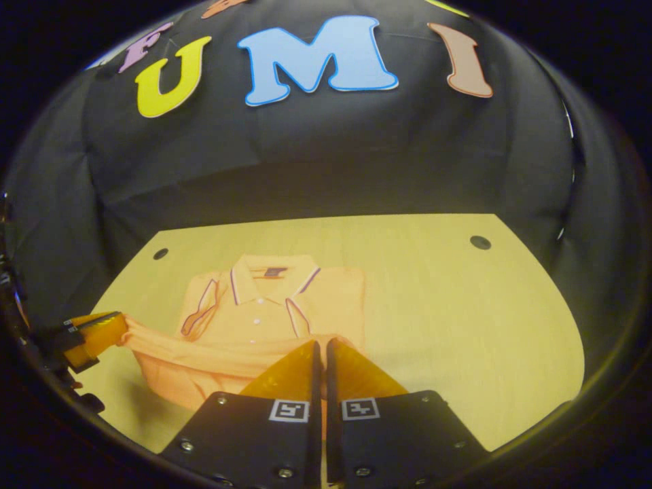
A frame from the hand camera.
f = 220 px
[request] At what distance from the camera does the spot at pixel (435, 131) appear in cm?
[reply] Approximately 39.9 centimetres
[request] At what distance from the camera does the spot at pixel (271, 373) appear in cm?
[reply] Approximately 9.2 centimetres
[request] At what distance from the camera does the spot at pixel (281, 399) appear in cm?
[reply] Approximately 7.0 centimetres
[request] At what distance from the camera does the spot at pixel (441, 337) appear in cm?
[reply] Approximately 24.1 centimetres
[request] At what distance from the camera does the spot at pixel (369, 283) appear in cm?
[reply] Approximately 34.3 centimetres
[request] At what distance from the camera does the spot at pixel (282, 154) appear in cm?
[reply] Approximately 46.9 centimetres
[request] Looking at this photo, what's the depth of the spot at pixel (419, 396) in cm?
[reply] Approximately 6.2 centimetres
